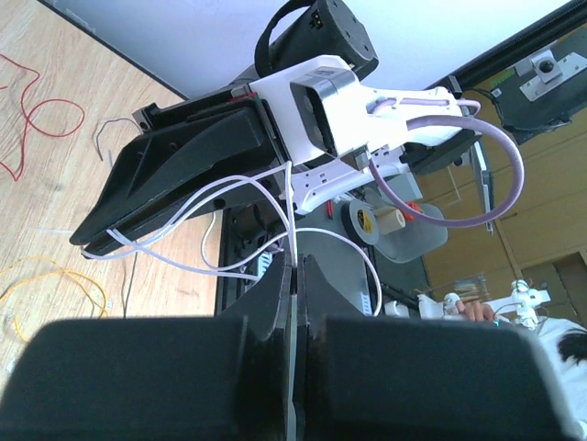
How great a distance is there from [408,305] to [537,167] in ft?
8.026

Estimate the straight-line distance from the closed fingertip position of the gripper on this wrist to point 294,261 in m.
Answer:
0.021

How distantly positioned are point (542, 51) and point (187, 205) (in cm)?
80.5

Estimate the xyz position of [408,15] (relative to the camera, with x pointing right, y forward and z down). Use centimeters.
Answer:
(21.1, 65.6, -38.0)

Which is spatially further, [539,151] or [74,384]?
[539,151]

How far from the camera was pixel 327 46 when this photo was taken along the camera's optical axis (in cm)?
24.3

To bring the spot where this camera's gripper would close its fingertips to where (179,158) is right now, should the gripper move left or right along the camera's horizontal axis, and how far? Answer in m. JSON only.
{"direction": "left", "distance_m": 0.059}

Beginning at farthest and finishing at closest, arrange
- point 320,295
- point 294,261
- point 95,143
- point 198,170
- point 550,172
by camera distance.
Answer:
1. point 550,172
2. point 95,143
3. point 198,170
4. point 294,261
5. point 320,295

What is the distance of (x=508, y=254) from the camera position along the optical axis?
2.959 m

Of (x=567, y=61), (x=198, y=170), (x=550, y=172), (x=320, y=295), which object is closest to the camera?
(x=320, y=295)

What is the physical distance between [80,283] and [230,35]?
0.525 metres

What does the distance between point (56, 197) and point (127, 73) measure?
0.291 m

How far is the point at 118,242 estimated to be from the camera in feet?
0.674

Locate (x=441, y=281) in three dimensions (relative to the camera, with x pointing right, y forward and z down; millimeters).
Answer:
(1364, 3303, 554)

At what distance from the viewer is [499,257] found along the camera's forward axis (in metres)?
3.016

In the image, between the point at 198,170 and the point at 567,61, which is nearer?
the point at 198,170

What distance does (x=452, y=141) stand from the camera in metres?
0.456

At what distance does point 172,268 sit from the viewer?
1.828 feet

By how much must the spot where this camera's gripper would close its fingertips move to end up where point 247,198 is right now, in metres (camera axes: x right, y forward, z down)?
(-0.024, 0.082, -0.032)

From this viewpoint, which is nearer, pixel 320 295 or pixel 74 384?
pixel 74 384

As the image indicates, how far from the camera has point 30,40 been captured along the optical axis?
522 millimetres

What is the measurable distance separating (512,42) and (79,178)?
806 millimetres

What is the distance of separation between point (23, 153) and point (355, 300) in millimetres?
757

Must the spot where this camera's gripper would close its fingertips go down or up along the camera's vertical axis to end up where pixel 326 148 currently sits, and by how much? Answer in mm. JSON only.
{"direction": "up", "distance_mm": 59}

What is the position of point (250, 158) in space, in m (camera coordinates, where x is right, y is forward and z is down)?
(-0.026, 0.220, -0.038)

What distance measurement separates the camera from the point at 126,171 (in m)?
0.227

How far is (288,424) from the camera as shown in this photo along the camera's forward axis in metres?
0.084
